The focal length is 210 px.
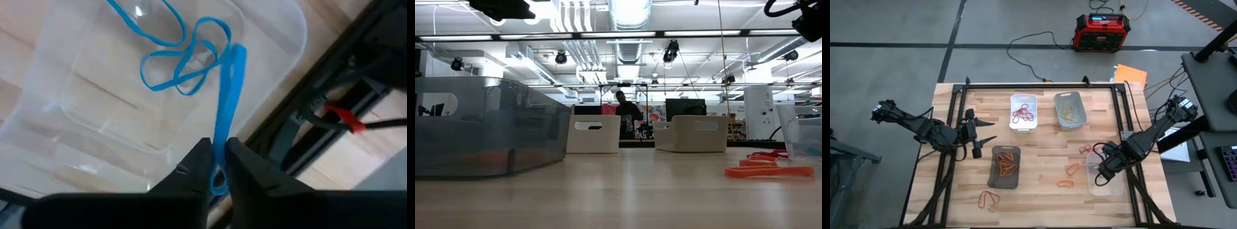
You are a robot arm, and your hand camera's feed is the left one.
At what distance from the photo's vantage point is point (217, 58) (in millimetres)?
199

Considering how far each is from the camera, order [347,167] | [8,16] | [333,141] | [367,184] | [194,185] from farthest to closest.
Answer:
[367,184], [347,167], [333,141], [8,16], [194,185]

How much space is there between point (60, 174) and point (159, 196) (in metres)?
0.292

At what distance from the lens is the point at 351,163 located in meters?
0.264

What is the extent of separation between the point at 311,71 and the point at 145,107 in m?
0.169

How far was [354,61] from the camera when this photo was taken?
193mm

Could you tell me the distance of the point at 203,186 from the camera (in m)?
0.062

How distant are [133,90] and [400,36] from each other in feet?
0.717

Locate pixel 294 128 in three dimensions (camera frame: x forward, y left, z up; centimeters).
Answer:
(22.4, -9.4, -1.5)

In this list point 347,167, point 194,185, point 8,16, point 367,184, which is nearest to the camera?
point 194,185

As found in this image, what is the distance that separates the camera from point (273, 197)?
56 mm

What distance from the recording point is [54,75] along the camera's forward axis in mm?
201

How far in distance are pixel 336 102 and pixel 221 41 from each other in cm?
13.3

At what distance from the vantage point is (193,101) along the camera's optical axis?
22.1 cm

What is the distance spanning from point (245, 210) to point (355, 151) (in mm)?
245

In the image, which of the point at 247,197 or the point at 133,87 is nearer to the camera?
the point at 247,197

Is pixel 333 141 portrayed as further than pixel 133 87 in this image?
Yes

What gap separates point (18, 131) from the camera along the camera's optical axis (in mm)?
230

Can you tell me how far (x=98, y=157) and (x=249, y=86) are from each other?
19.1 cm

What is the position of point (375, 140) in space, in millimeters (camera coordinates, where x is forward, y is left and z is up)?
(250, -201, -30)

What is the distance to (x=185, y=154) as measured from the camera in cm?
25.5

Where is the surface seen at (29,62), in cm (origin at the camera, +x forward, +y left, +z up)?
(19.5, 16.0, 4.8)

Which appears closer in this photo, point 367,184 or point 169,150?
point 169,150
